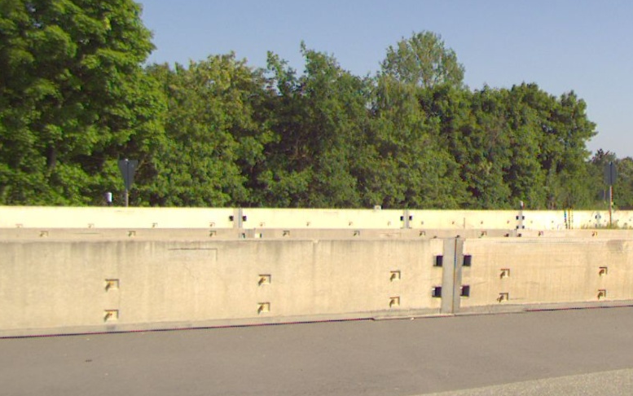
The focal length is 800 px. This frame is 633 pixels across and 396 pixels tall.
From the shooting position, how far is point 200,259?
8.24 meters

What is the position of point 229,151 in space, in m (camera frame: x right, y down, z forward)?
(-3.44, -1.83, 33.25)

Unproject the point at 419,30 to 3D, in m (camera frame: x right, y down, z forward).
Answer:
(7.22, -11.13, 54.97)

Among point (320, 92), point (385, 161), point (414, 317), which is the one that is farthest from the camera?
point (385, 161)

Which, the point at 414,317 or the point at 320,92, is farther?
the point at 320,92

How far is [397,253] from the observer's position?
896 cm

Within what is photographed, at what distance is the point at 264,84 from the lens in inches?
1455

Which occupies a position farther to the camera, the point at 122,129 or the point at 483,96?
the point at 483,96

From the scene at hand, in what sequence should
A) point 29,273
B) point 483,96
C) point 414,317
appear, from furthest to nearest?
point 483,96 → point 414,317 → point 29,273

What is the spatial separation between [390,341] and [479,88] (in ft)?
156

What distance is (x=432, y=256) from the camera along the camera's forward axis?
921 centimetres

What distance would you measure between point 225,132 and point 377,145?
8652 mm

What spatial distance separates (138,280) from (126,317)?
0.37m

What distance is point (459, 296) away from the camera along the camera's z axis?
933 centimetres

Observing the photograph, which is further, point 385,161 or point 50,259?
point 385,161

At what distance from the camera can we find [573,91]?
240 ft

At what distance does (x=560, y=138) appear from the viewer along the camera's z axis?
70122mm

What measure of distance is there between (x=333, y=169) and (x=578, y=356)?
2916 centimetres

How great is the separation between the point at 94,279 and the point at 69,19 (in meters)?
25.7

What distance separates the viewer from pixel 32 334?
7607mm

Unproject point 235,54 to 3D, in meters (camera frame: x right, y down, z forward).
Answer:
(-3.68, -6.44, 38.21)

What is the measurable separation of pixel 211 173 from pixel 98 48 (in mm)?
7019

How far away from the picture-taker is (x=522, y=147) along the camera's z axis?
173 feet
